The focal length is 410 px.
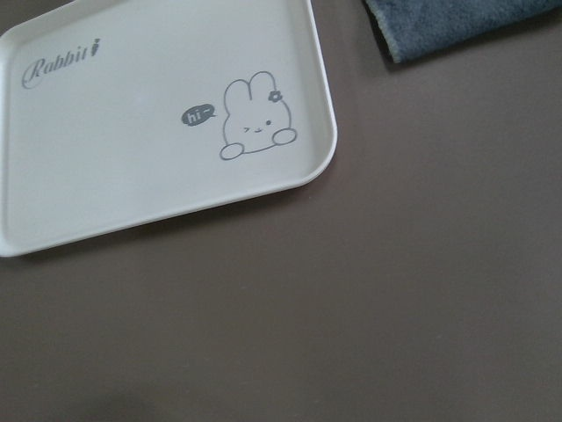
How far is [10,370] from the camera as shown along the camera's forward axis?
32.3 centimetres

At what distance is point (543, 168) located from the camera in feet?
0.805

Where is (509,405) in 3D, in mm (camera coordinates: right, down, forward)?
(127, 110, 226)

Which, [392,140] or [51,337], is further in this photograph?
[51,337]

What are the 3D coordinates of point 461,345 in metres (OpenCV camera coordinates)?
(0.106, 0.080, 0.239)

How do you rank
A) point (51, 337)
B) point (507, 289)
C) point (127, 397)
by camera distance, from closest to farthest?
point (507, 289), point (127, 397), point (51, 337)

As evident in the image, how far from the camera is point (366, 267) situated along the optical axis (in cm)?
26.3

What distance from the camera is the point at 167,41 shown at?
342 millimetres

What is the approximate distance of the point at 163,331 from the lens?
29.3cm

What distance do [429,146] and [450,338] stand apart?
121 mm

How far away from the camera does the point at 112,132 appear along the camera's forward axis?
338mm

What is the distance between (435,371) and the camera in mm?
240

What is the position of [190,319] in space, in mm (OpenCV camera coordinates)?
(-66, 78, 290)

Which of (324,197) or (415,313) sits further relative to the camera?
(324,197)

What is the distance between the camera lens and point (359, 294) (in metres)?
0.261

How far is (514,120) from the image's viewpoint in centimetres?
25.5

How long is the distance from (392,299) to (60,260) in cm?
26.2

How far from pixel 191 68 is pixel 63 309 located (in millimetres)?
218

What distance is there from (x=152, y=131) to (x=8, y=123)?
0.515ft

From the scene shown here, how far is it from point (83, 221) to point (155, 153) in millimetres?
80

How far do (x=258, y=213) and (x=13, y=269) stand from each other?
0.727 ft

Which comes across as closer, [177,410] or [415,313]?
[415,313]

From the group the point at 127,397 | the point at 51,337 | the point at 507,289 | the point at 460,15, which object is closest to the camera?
the point at 507,289
